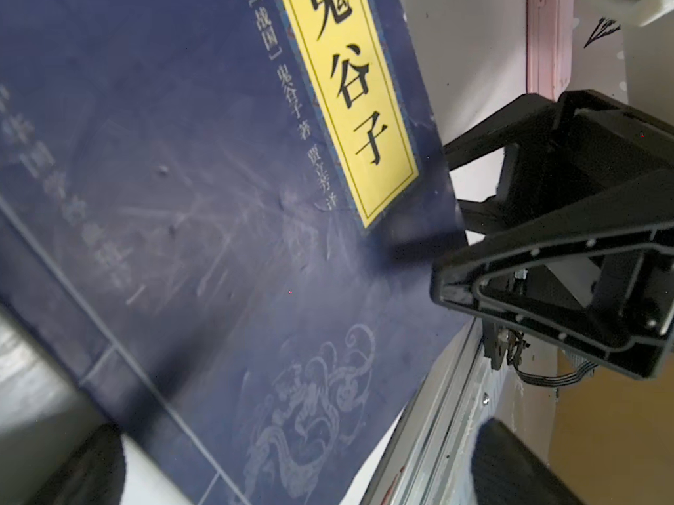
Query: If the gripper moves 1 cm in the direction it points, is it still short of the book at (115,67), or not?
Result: Yes
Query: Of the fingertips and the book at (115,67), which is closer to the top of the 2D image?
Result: The book at (115,67)
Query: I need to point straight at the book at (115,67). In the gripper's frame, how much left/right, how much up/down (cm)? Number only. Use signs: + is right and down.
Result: (-3.2, -7.0)
